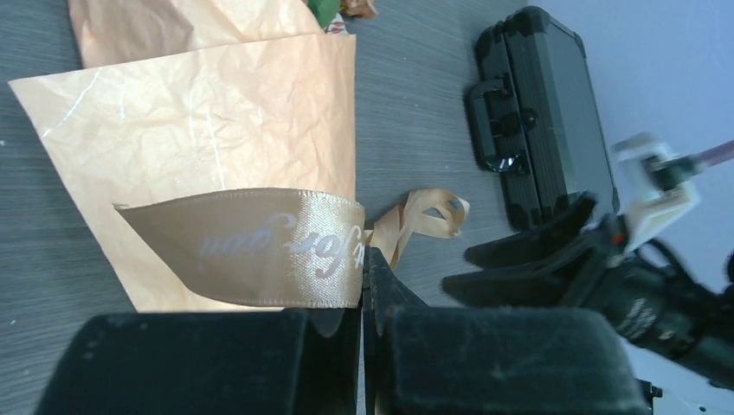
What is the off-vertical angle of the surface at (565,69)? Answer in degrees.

89

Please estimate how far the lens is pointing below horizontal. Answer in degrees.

49

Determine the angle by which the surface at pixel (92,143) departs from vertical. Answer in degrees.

79

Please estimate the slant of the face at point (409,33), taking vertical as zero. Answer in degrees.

90

